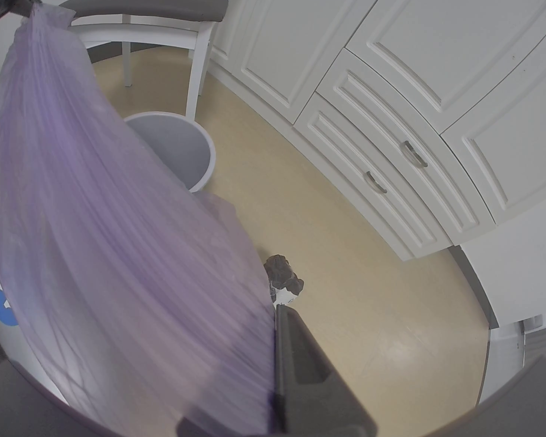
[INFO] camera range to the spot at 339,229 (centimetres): 72
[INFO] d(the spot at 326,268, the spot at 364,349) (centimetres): 32
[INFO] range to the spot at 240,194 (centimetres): 61
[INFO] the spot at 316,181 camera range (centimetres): 78
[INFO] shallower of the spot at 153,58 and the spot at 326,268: spot at 326,268
